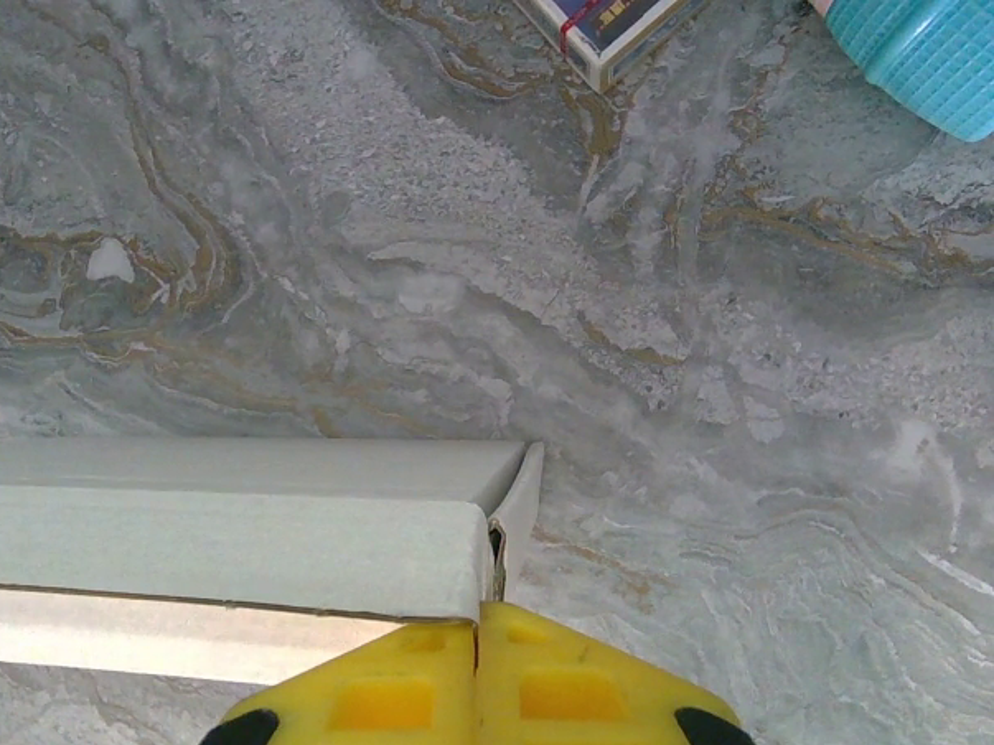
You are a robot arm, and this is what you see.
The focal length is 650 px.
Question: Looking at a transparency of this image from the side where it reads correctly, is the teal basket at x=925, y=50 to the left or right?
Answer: right

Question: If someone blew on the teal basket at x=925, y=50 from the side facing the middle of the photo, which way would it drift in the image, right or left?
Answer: right

